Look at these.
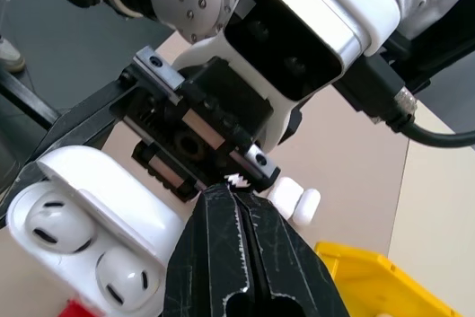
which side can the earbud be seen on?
left
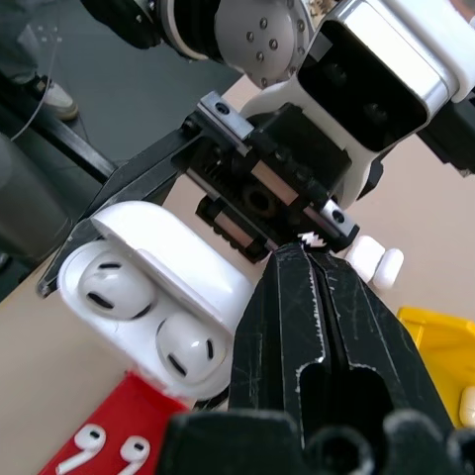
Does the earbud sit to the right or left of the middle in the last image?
left
